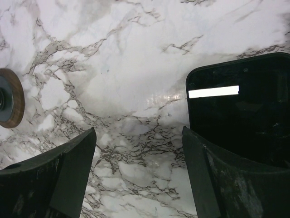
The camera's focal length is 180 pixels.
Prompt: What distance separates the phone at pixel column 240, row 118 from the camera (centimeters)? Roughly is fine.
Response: 13 cm

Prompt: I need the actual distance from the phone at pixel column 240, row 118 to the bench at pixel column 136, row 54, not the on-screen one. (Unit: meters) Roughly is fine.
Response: 0.10 m

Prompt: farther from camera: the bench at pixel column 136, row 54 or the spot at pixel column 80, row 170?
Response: The bench at pixel column 136, row 54

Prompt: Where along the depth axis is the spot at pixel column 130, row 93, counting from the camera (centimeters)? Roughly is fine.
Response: 17 cm

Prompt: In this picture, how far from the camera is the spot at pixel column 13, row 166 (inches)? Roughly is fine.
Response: 3 in

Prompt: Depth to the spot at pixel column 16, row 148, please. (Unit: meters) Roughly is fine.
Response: 0.28 m

